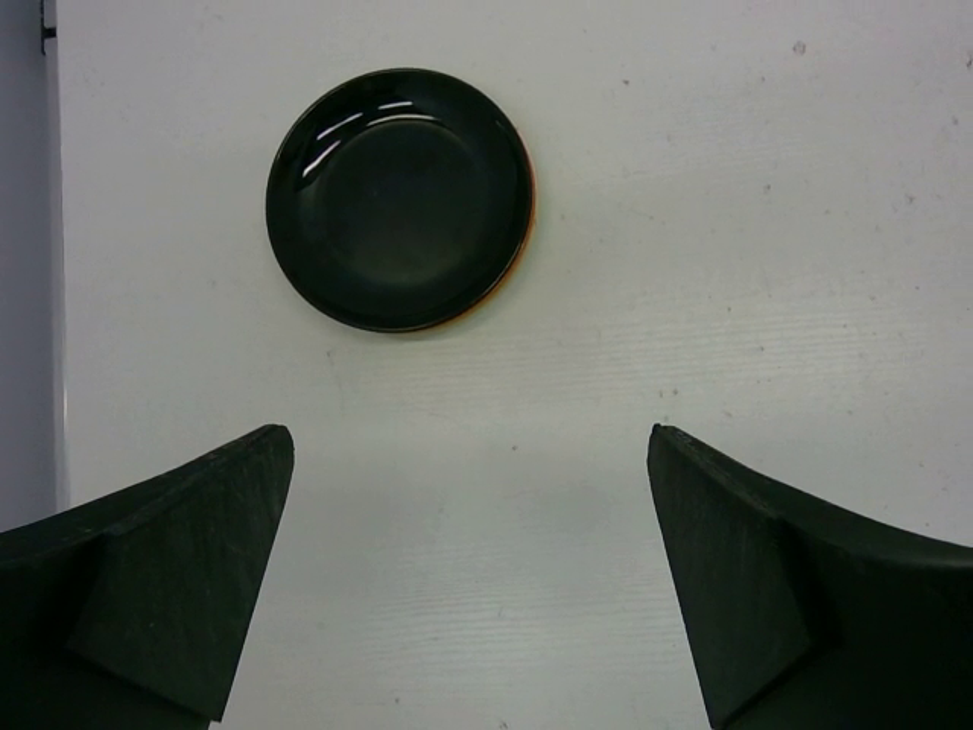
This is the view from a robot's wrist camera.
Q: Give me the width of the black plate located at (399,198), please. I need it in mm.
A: About 150 mm.
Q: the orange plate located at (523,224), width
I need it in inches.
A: About 5.9 in.
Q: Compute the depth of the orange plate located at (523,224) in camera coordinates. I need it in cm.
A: About 31.7 cm.
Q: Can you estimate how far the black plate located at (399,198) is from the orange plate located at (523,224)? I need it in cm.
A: About 7.5 cm.
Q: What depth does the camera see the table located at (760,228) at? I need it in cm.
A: About 32.5 cm.
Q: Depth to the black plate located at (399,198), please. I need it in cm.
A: About 33.7 cm.
